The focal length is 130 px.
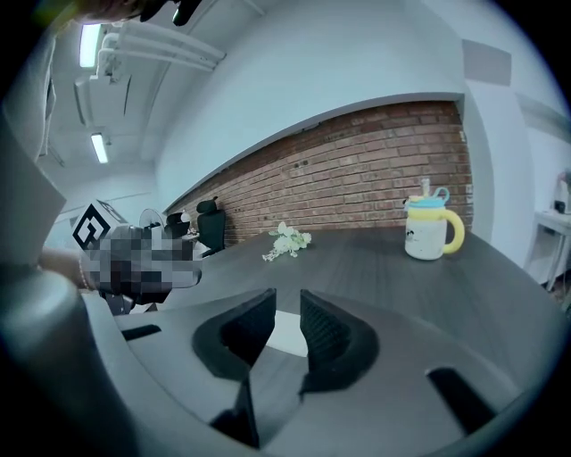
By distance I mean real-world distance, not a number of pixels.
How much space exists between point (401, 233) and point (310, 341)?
600mm

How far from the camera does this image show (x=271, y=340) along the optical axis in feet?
0.570

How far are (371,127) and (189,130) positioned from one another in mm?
2050

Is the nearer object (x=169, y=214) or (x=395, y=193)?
(x=395, y=193)

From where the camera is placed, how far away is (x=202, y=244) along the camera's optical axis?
133.8 cm

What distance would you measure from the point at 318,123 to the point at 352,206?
581 mm

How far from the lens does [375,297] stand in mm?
219

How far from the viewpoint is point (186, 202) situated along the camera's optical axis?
6.709ft

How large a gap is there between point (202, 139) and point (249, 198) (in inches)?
36.90

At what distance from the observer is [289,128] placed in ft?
2.458

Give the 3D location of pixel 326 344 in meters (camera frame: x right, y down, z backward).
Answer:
(0.026, 0.078, -0.071)

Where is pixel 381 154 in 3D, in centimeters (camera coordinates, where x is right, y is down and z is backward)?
(53.0, -40.7, -61.9)

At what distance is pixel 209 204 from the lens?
1.332 metres

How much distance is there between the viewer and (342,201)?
812 mm

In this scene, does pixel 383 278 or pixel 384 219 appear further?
pixel 384 219

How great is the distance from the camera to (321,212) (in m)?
0.901

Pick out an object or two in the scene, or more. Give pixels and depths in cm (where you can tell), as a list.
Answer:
- dark table [374,276]: 28.2 cm
- white case [285,332]: 17.3 cm
- brick wall [358,178]: 72.4 cm
- yellow-handled mug [430,228]

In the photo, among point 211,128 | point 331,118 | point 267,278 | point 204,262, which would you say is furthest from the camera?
point 211,128
